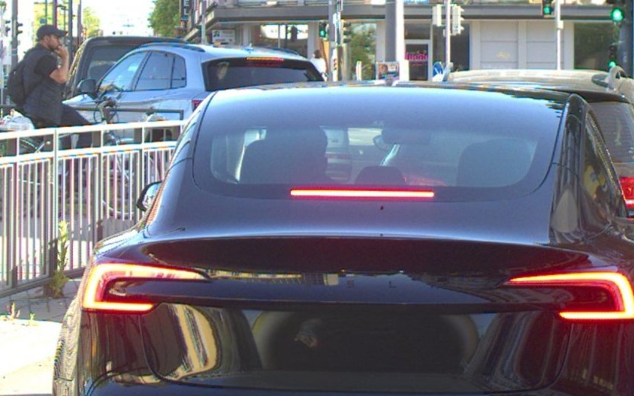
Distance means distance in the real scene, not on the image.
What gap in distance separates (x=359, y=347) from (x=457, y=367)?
0.27 meters

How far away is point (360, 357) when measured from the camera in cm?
689

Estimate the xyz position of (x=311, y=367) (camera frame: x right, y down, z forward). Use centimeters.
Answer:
(-1, 45, 688)

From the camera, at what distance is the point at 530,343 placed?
6.92 m

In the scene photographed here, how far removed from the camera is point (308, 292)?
6910mm

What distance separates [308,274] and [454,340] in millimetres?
471

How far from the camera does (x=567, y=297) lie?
272 inches

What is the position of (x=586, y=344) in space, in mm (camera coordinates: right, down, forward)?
(718, 387, 6893)

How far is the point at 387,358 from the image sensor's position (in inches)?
270

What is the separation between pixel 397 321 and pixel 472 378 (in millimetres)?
254

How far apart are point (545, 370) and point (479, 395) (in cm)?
19

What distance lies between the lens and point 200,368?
6964 millimetres

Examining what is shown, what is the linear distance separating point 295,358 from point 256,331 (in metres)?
0.14

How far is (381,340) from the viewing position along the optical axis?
688 cm

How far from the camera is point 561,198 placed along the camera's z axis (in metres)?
7.26

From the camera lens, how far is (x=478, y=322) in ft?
22.7

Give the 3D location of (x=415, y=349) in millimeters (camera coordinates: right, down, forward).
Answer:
(263, 400, 6910)

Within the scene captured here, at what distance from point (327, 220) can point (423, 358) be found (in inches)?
17.9
